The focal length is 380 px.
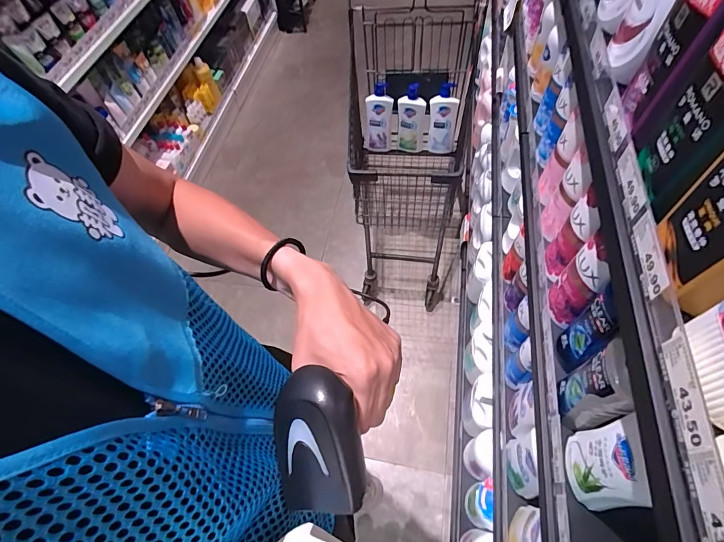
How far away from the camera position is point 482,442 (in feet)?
3.454

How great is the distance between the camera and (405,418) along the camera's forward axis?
1414mm

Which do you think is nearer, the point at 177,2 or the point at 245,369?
the point at 245,369

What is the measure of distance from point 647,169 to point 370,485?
3.977 feet

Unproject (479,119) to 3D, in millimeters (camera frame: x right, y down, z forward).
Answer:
(552, -710, 1813)

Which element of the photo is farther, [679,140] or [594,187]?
[594,187]

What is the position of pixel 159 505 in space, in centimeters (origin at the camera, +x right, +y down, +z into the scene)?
(-10.8, 12.6, 20.4)

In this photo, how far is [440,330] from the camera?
157.4 centimetres

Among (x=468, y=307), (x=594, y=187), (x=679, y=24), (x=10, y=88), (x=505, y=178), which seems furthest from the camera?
(x=468, y=307)

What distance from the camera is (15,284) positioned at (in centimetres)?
18.4

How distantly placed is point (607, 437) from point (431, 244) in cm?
135.2

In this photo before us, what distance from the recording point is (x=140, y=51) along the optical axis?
1.748 m

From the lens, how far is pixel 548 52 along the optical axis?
914mm

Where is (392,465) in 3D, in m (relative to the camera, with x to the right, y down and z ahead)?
(0.105, 0.672, 1.322)

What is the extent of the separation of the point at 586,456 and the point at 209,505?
50.2cm

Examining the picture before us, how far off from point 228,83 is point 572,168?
92.34 inches

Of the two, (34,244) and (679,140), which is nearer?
(34,244)

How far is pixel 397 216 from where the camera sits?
47.49 inches

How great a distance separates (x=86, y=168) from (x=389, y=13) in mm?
1302

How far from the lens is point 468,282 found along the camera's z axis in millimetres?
1435

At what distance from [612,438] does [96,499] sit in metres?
0.523

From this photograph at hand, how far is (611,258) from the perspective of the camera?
0.518 meters

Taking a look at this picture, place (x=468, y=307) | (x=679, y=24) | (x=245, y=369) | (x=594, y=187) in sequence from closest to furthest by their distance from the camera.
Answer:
(x=245, y=369) < (x=679, y=24) < (x=594, y=187) < (x=468, y=307)
